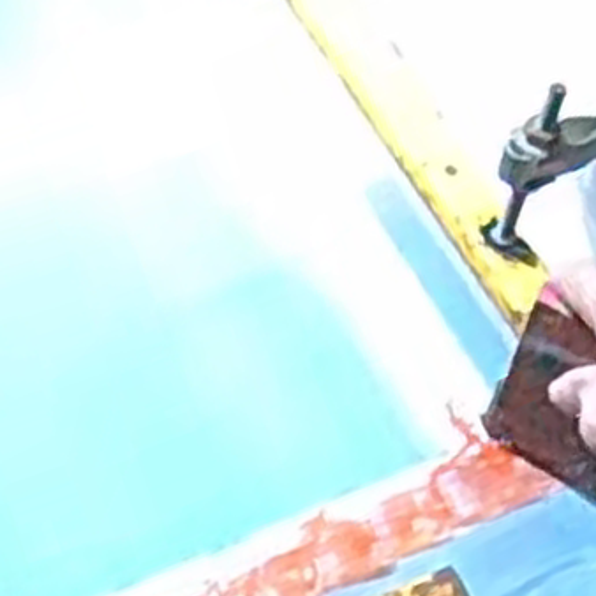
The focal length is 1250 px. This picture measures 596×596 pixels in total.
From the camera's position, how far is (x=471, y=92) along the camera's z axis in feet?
2.352

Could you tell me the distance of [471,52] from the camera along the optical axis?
2.419 ft

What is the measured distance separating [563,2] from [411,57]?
0.094 metres

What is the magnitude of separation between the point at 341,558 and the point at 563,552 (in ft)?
0.335

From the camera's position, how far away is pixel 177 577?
56.3 cm

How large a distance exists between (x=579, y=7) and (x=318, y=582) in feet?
1.238

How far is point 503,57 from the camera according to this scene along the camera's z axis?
0.734m

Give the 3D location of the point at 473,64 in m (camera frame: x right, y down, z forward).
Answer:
(0.103, -0.137, 0.733)

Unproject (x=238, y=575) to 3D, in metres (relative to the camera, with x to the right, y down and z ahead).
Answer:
(-0.026, 0.122, 0.553)

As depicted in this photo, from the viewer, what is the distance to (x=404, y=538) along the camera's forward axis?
22.32 inches

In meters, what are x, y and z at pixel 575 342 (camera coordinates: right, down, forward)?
(0.119, 0.019, 0.533)

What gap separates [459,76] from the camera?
0.726m

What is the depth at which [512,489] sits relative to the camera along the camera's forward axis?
0.585 m

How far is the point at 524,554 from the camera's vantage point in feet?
1.859

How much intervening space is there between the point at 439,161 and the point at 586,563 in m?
0.233

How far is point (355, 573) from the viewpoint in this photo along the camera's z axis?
1.820 feet

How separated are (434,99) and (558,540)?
26.8cm
